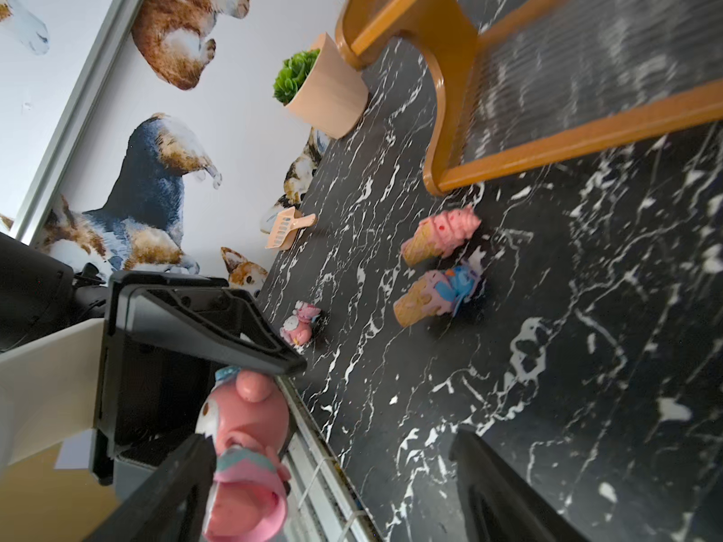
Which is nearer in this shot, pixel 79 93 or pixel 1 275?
pixel 1 275

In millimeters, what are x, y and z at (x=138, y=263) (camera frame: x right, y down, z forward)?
(-460, -15, 580)

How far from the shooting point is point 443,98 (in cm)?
32.8

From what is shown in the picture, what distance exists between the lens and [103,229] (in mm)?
538

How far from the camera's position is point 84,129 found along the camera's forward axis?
48.9cm

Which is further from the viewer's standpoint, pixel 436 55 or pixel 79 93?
pixel 79 93

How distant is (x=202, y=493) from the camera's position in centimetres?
8.2

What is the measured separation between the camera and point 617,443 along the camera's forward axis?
6.94 inches

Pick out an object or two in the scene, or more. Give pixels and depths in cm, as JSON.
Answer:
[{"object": "small doll", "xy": [300, 324], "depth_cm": 42.0}]

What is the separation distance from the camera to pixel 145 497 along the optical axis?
62mm

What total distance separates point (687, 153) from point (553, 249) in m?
0.083

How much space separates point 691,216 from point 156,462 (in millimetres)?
304

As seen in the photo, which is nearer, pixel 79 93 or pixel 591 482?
pixel 591 482

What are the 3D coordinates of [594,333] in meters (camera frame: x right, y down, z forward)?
(0.143, 0.036, 0.202)

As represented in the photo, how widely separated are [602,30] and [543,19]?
7.1 centimetres

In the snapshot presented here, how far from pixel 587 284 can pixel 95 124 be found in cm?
73.0

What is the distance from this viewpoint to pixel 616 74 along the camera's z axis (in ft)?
0.826

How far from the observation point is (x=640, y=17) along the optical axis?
0.254m
